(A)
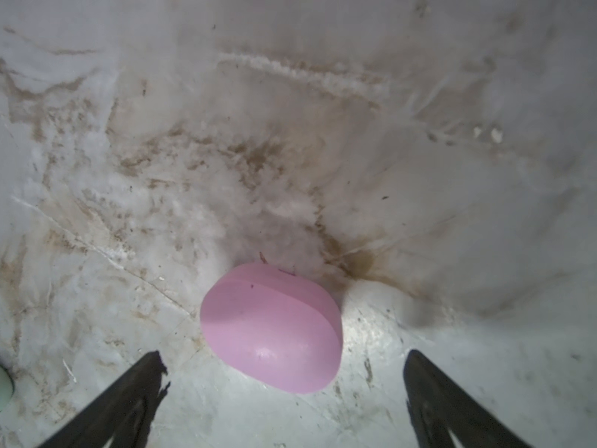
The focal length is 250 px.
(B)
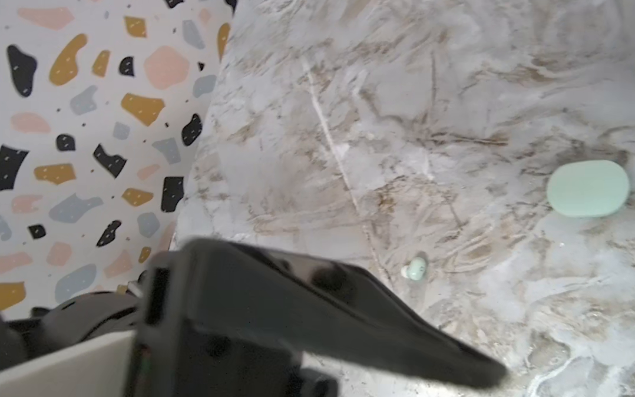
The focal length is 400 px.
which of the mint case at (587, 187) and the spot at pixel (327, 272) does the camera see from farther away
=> the mint case at (587, 187)
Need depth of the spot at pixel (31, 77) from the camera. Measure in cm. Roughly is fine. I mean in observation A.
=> 12 cm
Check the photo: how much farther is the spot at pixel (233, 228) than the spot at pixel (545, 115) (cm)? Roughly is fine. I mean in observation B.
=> 24 cm
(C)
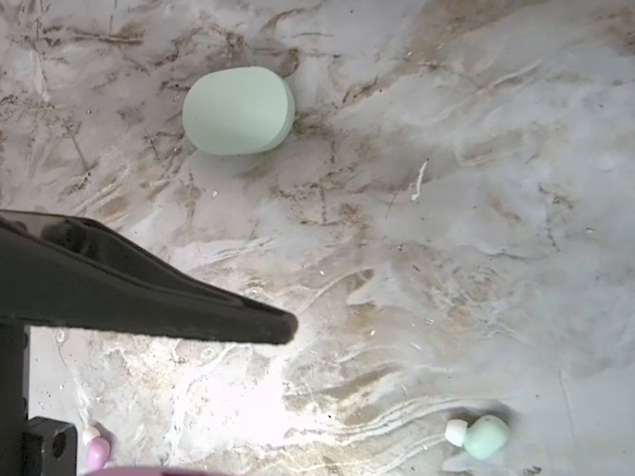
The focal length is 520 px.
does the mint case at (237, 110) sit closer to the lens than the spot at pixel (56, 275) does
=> no
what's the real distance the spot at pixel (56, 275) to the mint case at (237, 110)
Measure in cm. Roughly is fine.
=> 19 cm
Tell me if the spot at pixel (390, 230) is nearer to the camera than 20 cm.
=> no
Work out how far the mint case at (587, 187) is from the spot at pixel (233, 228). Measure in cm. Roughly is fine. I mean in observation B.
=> 43 cm
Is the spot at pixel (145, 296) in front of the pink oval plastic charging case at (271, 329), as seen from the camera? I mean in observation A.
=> no
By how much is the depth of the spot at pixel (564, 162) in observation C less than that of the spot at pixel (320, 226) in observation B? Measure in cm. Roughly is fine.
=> 19 cm
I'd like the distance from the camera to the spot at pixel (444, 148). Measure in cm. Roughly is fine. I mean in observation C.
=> 28 cm
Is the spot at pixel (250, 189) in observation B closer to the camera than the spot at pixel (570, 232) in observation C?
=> no
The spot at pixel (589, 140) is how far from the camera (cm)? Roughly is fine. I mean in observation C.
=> 27 cm
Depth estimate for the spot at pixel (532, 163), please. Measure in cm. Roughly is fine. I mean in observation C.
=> 28 cm
